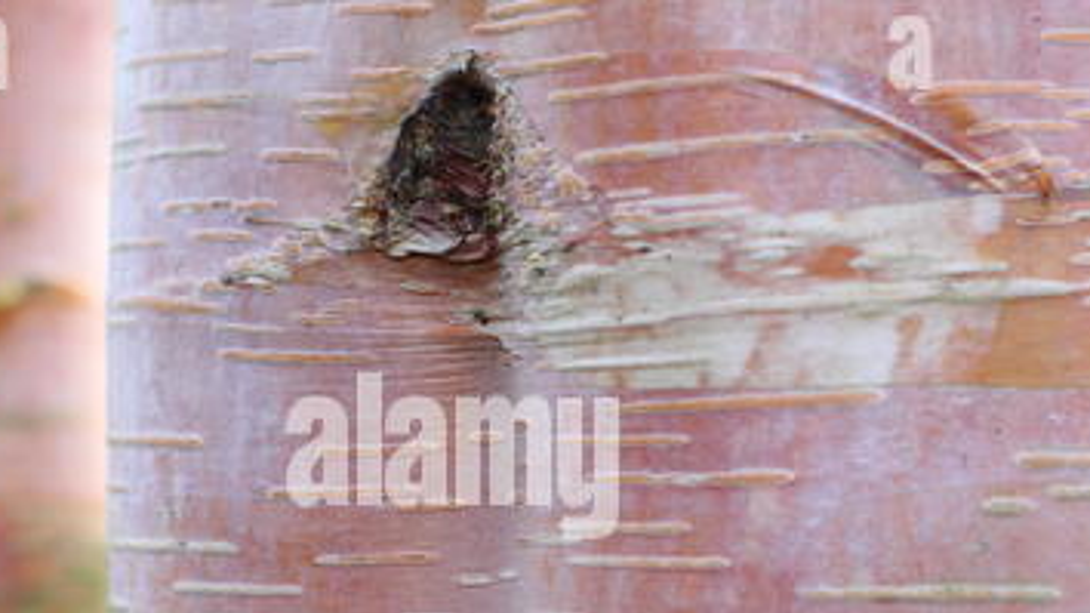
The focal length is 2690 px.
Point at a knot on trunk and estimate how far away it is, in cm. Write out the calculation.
Position in the image: (448, 174)
Opposite edges: (426, 254), (475, 56)
Size in pixels = √((475 − 426)² + (254 − 56)²) = 204 px
Real size ≈ 4.0 cm
Depth = focal length × real size ÷ size in pixels = 2690 × 4.0 ÷ 204 = 52.7 cm
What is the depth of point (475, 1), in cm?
52.4
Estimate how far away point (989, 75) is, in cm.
50.1
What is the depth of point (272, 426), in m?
0.540
